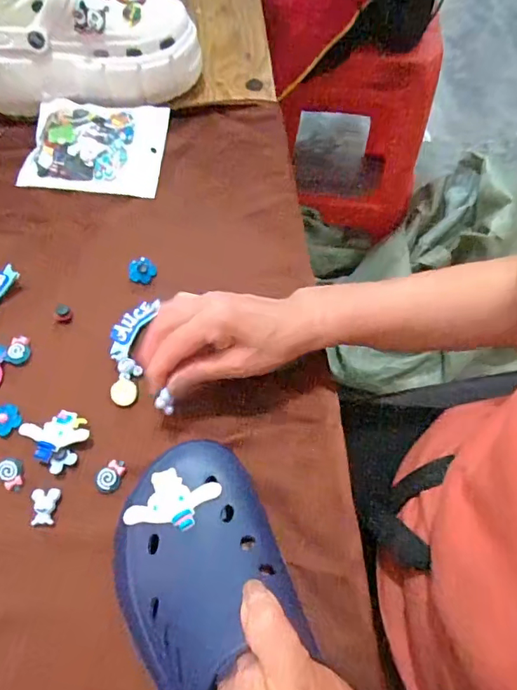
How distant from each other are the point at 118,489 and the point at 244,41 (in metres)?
0.545

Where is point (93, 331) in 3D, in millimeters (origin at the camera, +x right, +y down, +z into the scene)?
(-145, -12, 434)

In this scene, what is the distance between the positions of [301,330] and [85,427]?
18.6 centimetres

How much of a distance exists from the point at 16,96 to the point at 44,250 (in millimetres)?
208

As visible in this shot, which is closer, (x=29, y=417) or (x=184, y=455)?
(x=184, y=455)

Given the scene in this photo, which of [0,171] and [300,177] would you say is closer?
[0,171]

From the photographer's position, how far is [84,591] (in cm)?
34.1

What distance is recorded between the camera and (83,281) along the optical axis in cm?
45.7

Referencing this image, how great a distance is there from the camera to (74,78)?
1.723ft

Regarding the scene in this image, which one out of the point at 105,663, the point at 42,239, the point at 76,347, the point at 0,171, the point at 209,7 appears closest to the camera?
the point at 105,663

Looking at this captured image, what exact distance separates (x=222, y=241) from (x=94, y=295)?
0.440ft

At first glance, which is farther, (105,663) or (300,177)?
(300,177)

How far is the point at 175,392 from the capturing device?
14.11 inches

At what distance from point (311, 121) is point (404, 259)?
1.917 feet

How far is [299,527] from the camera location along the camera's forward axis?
0.363m

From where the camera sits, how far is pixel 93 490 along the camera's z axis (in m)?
0.371

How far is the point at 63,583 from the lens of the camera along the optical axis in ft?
1.123

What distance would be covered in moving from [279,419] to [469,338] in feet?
0.557

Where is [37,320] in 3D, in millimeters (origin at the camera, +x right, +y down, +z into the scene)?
(-195, -22, 436)

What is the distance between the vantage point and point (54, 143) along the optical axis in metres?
0.514

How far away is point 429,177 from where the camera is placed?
141.6 centimetres

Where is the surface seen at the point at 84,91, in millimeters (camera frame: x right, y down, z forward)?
(-191, -277, 541)

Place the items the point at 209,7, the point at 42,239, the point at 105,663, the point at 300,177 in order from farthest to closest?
the point at 300,177, the point at 209,7, the point at 42,239, the point at 105,663
